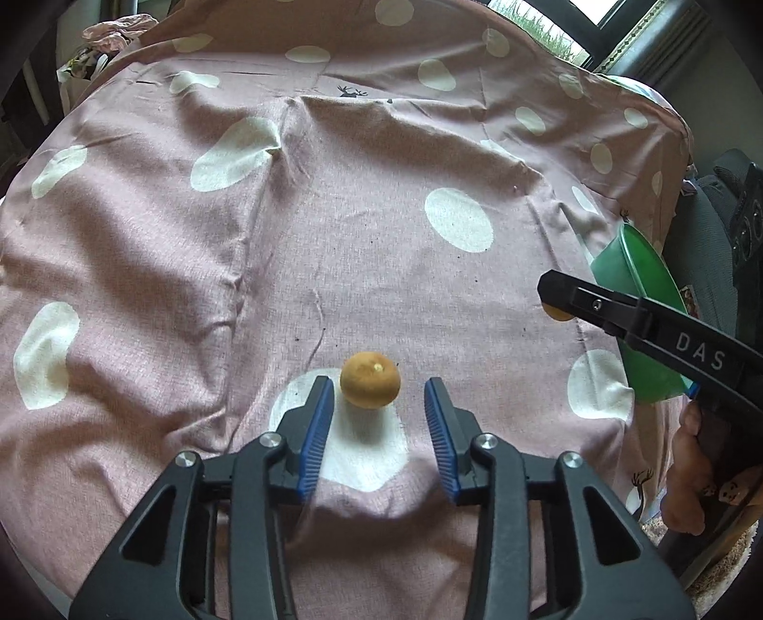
1. Please say whether the green bowl at pixel (629,265) appears left or right of the cloth at pixel (276,190) in the photo.
right
2. Would a person carrying the green bowl at pixel (629,265) over to the small round yellow-brown fruit at pixel (369,379) have to move it toward the right or the left side of the photo?
left
3. Depth check: is the small round yellow-brown fruit at pixel (369,379) closer to or farther from the camera than the green bowl at pixel (629,265) is? Answer closer or farther.
closer
4. If the fingers spread to 1.2 centimeters, is the small round yellow-brown fruit at pixel (369,379) too wide for them? Yes or no?
yes
5. For reaching the small round yellow-brown fruit at pixel (369,379), does the green bowl at pixel (629,265) go up or down in the picture?
down
